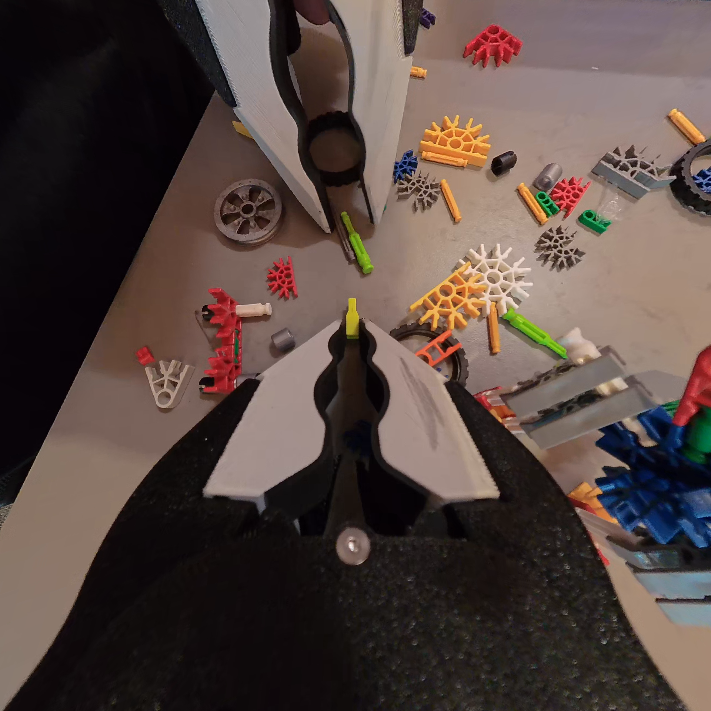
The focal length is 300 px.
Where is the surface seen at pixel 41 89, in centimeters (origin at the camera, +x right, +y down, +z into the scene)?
(-13.6, -11.6, 12.9)

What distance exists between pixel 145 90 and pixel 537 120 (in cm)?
22.3

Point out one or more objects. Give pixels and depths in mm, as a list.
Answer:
- short yellow-green rod (351, 317): 147 mm

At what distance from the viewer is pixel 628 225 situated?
0.16 metres

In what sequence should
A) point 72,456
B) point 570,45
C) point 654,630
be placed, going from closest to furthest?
point 654,630, point 72,456, point 570,45

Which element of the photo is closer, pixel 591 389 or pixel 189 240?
pixel 591 389

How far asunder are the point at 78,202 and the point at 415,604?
20.7 centimetres

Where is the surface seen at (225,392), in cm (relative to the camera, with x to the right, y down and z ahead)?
(-6.1, 1.7, 14.0)

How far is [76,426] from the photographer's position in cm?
15.3

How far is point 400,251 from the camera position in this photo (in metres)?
0.16

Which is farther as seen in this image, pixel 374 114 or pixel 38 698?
pixel 374 114

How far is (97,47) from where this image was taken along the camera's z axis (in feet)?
0.48

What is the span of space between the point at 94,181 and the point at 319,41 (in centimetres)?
16.4

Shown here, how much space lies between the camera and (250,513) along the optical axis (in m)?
0.06

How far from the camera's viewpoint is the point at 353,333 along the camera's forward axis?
0.15m

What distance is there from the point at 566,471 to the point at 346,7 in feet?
0.65

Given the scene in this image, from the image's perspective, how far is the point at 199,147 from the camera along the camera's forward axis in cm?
18.2

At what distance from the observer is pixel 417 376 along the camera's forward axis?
0.10 m
